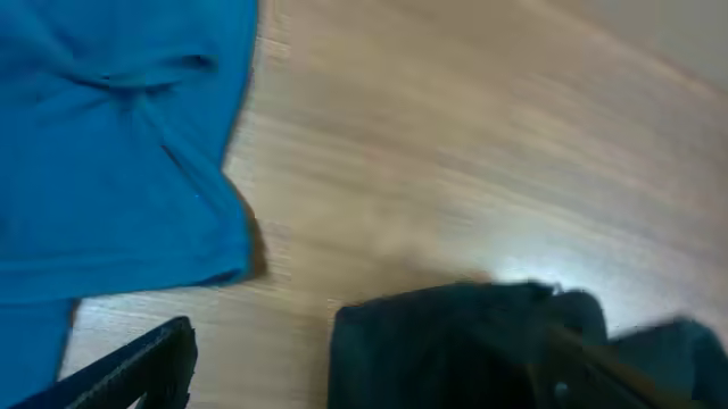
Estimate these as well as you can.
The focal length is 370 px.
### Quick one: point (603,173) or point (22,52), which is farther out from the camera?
Point (603,173).

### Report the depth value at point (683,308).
15.8 inches.

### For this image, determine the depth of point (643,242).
15.6 inches.

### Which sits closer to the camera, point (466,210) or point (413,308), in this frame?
Point (413,308).

